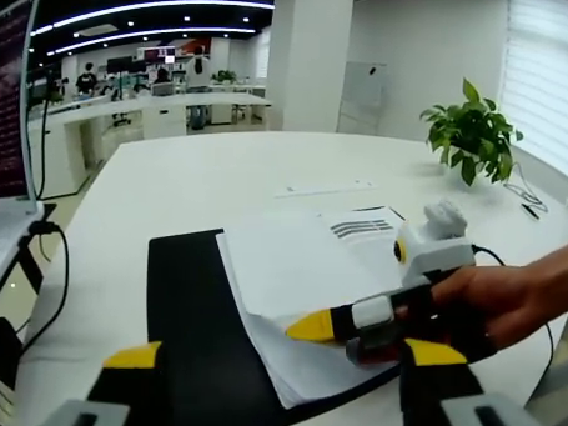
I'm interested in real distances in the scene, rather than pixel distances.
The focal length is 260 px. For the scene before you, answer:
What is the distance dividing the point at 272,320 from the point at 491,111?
1.039 metres

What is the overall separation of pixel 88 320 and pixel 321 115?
3.147m

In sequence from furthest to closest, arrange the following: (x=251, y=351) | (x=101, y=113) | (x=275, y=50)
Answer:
(x=275, y=50), (x=101, y=113), (x=251, y=351)

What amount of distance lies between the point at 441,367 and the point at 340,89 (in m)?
3.327

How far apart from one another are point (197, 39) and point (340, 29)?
5.296 metres

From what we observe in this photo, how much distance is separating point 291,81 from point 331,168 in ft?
7.479

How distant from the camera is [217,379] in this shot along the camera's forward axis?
21.1cm

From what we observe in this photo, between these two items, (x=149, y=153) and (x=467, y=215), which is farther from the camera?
(x=149, y=153)

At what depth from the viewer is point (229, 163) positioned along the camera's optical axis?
0.721 metres

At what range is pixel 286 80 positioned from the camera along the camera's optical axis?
8.581 ft

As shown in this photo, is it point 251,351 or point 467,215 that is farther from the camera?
point 467,215

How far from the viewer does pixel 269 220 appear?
1.544 ft

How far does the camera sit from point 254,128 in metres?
4.499

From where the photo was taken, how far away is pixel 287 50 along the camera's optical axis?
2478mm

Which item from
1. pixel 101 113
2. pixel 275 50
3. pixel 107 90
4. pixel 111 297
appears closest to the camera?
pixel 111 297

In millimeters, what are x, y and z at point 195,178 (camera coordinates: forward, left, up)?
(616, 216, 87)

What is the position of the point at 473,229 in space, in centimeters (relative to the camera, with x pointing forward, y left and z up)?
(52.3, -46.5, -3.3)

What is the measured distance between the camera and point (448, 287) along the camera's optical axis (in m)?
0.180

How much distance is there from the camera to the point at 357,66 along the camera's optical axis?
3.180 metres

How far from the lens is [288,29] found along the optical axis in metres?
2.364

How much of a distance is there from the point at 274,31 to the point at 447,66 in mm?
2043

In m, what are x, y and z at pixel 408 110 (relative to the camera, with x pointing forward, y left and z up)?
(2.711, -1.473, 1.232)

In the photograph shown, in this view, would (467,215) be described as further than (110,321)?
Yes
